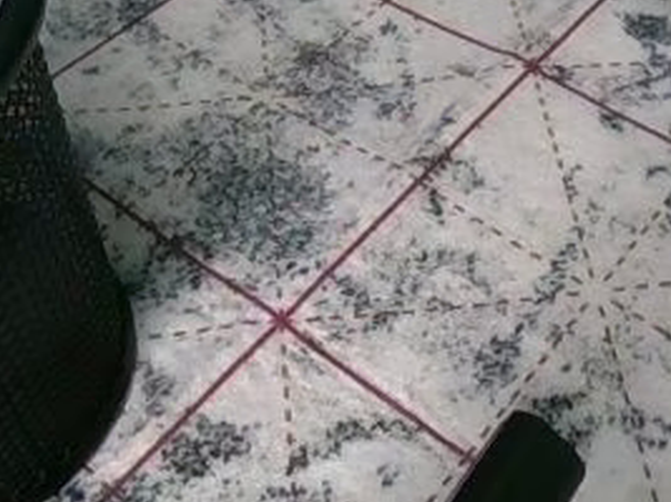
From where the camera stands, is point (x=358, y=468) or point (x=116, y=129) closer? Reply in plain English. Point (x=358, y=468) is closer to the camera.
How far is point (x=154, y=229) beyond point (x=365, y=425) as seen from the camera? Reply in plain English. Roughly 0.032 m.
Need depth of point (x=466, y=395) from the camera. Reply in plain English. 0.206 m.
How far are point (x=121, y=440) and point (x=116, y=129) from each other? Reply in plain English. Straight line: 0.087 m.
